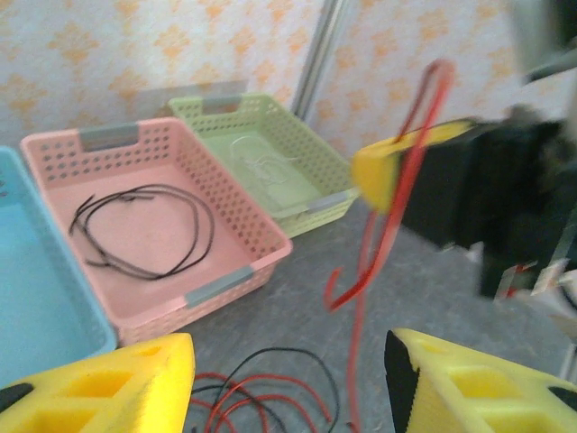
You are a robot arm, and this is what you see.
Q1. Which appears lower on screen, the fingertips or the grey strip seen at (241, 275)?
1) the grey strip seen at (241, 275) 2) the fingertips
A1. 2

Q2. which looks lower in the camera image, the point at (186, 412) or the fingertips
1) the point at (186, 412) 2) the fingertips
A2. 1

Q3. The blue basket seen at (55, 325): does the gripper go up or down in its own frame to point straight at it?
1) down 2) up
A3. 1

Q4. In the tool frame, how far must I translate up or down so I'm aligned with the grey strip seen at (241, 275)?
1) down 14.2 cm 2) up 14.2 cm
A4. 1

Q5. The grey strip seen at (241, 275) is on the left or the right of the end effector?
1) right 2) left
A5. 2

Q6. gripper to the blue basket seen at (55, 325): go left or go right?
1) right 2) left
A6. 2

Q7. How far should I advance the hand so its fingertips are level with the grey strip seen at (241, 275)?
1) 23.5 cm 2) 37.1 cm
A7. 1

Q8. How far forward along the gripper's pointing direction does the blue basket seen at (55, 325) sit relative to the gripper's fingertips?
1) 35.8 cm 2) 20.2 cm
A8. 2

